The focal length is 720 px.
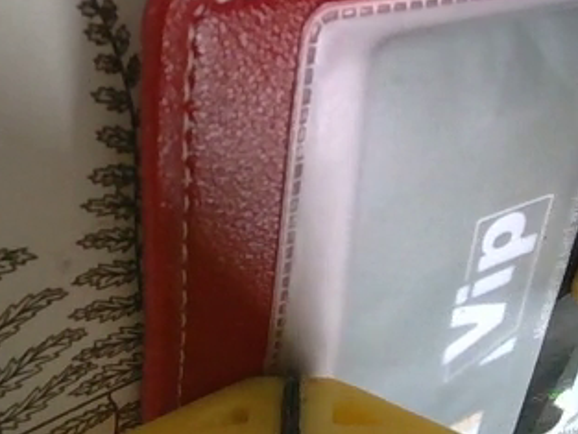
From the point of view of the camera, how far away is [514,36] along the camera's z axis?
8.2 cm

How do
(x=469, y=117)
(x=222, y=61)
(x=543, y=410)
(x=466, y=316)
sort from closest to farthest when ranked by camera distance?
1. (x=222, y=61)
2. (x=469, y=117)
3. (x=466, y=316)
4. (x=543, y=410)

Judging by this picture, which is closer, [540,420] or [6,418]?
[6,418]

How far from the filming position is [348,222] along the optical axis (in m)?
0.083

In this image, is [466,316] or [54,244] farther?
[466,316]

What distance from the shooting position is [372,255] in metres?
0.088

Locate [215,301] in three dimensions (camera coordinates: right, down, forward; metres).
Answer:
(-0.008, 0.009, 0.078)

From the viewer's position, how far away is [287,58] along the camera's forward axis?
6.7 centimetres

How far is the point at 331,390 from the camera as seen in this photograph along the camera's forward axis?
0.285 ft

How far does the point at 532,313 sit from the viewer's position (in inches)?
4.67

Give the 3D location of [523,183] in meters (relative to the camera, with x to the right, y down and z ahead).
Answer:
(0.032, -0.005, 0.098)

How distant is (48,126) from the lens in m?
0.062

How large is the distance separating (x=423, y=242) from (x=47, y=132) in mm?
50

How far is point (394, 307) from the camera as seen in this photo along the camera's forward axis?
9.6 centimetres

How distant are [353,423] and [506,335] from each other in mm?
47

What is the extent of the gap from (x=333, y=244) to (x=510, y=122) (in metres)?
0.028

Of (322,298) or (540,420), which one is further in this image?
(540,420)

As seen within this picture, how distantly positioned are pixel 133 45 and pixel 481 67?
4.1cm

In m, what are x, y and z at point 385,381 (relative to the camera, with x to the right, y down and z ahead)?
(0.013, 0.023, 0.104)

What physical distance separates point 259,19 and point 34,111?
0.021m

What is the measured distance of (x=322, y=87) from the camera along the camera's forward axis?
7.1 cm

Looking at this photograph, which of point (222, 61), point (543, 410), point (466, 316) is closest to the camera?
point (222, 61)

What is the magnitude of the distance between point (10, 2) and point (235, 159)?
0.99 inches
